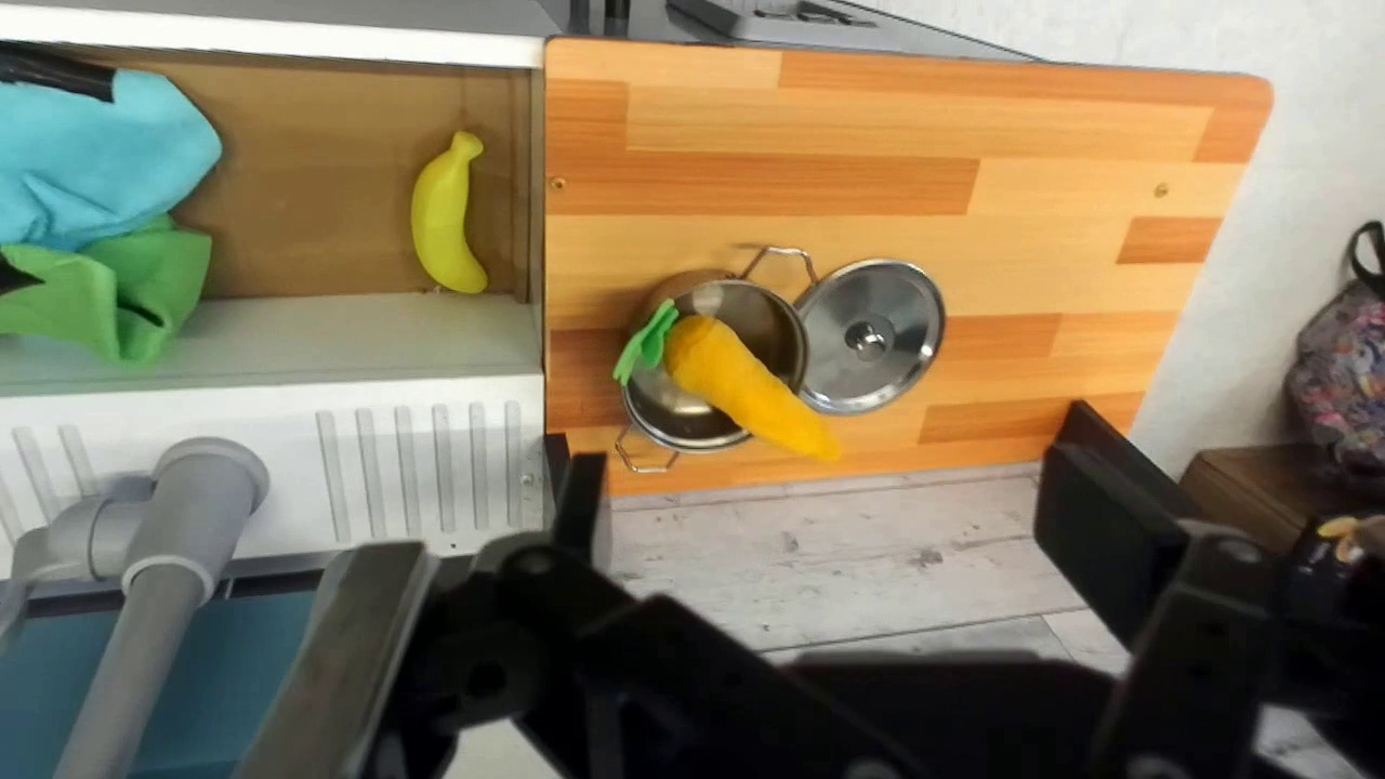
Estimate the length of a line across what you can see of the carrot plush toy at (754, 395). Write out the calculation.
Real span ≈ 3.3 cm
Edges: (736, 423), (771, 371)
Apparent span = √((771 − 736)² + (423 − 371)²) = 63 px
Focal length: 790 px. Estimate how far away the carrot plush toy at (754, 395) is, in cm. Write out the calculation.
Depth = focal length × real span / apparent span = 790 × 3.3 / 63 = 41.4 cm
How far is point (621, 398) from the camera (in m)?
0.41
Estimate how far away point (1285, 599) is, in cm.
11.2
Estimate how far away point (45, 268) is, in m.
0.38
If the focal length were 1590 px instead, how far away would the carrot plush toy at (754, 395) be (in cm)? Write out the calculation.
Depth = focal length × real span / apparent span = 1590 × 3.3 / 63 = 83.3 cm
